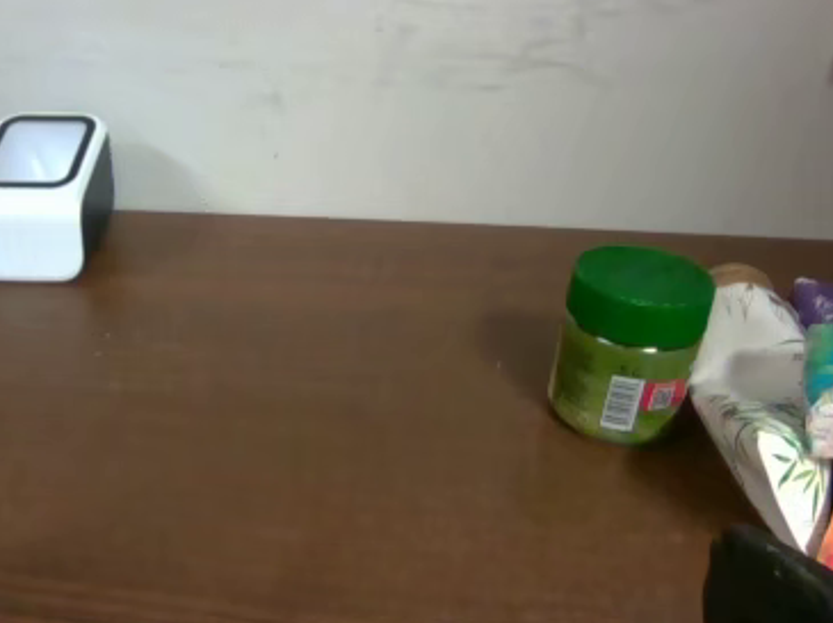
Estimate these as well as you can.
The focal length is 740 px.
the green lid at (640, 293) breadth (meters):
0.062
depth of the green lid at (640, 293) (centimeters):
33.9
